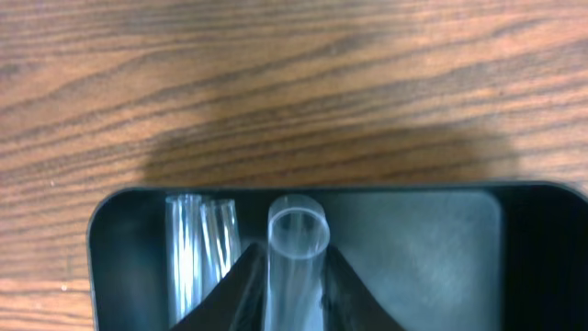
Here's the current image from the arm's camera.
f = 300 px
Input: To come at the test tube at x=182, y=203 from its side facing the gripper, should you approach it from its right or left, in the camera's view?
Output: right
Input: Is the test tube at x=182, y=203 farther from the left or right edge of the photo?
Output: right
